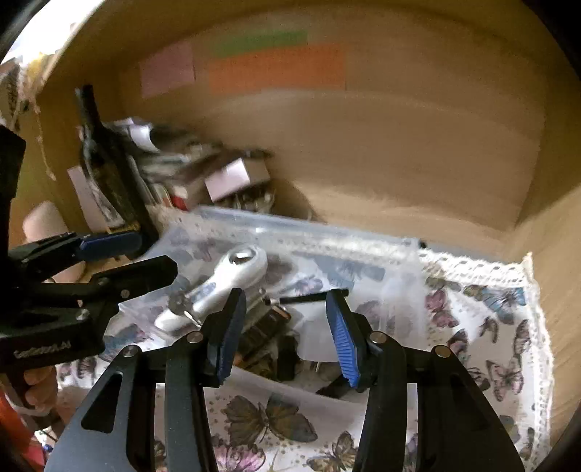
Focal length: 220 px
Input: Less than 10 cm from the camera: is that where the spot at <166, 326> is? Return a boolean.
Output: False
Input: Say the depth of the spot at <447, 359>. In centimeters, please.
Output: Around 5.8 cm.
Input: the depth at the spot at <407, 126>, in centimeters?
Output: Around 23.3 cm.
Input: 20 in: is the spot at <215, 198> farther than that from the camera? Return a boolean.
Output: False
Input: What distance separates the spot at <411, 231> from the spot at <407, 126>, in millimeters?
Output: Around 165 mm.
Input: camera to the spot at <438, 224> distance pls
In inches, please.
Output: Around 11.5 in.
